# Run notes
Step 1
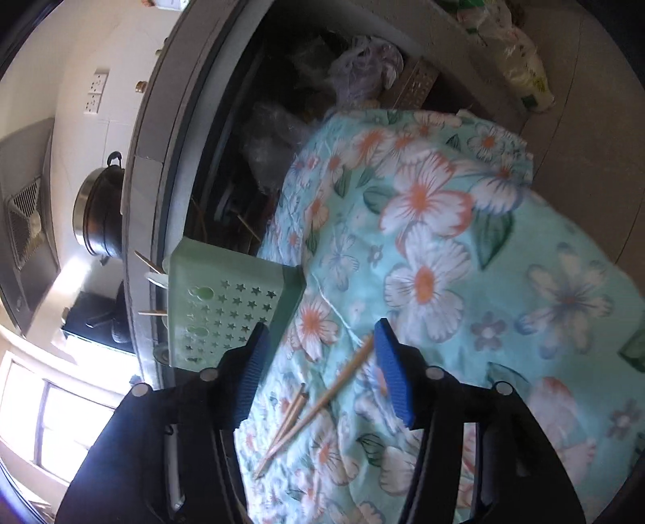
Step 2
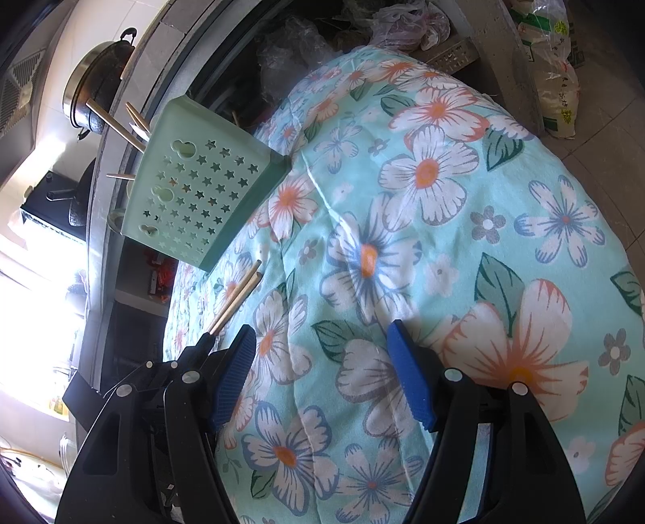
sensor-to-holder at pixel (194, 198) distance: 22.1 centimeters.
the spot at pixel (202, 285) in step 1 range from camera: 22.0 centimeters.
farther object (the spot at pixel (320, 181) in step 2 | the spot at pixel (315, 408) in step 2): The spot at pixel (320, 181) in step 2.
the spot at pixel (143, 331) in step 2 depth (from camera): 109.0 centimeters.
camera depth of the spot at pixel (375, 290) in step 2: 11.8 centimeters.
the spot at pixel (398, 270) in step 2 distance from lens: 11.3 centimeters.
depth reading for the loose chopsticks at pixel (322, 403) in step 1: 17.1 centimeters.
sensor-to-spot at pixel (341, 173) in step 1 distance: 23.3 centimeters.
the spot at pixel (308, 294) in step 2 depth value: 14.7 centimeters.
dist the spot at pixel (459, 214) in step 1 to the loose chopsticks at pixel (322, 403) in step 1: 16.1 centimeters.
